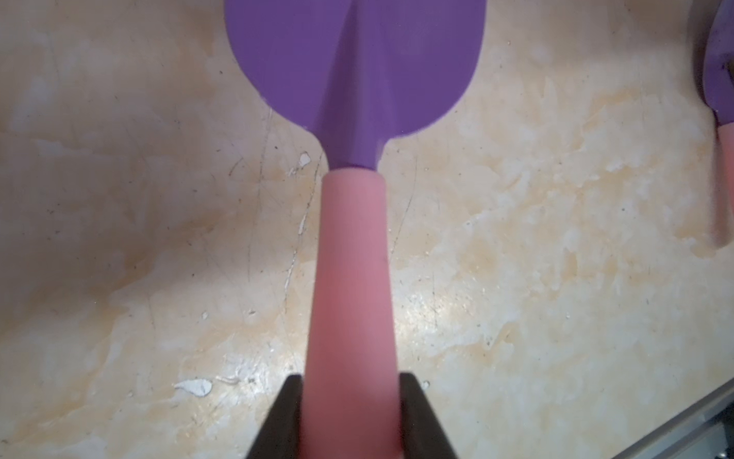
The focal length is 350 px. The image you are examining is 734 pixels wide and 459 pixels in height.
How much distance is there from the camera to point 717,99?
0.911 ft

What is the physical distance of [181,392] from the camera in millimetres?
174

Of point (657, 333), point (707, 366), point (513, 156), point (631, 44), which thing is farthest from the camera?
point (707, 366)

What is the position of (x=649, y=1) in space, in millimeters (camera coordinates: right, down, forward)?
(209, -159, 256)

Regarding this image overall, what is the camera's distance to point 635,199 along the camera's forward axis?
10.40 inches

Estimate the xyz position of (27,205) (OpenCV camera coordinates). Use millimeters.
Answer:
(-150, -10, 145)

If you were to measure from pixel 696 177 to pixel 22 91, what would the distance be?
17.06 inches

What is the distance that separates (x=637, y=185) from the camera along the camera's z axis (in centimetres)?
26.4

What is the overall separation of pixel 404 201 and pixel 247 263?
0.09 meters

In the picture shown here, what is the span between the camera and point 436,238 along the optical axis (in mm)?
214

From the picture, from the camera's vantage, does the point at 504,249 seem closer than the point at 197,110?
No

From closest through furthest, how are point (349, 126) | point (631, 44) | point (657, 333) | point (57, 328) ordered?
point (349, 126) < point (57, 328) < point (631, 44) < point (657, 333)

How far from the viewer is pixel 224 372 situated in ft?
0.59

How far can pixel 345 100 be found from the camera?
0.09 meters

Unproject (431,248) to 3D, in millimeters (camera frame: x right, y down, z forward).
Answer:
(38, 10, 213)

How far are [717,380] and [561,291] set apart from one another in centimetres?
17.9

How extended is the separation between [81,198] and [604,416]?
34.9 cm

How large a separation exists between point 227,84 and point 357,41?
105 mm

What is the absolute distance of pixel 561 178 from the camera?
0.24 m

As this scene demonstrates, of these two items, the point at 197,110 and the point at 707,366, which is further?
the point at 707,366

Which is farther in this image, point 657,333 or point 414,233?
point 657,333

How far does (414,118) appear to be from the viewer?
97mm

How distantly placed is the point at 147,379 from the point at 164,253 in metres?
0.06
